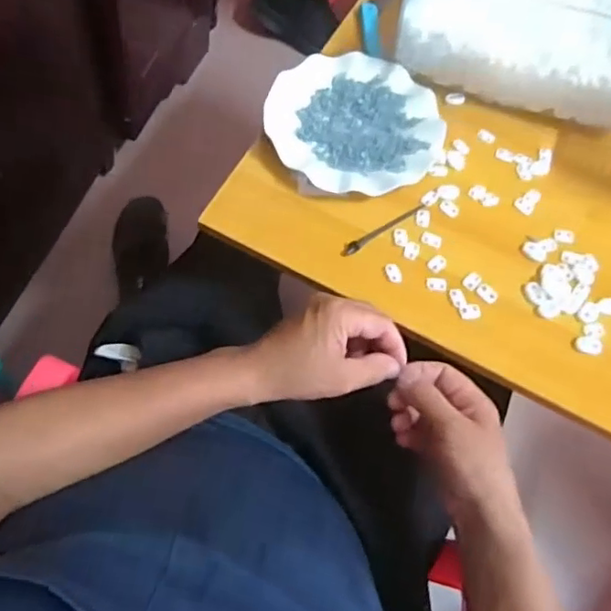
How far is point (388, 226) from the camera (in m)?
0.576
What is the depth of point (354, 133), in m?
0.610
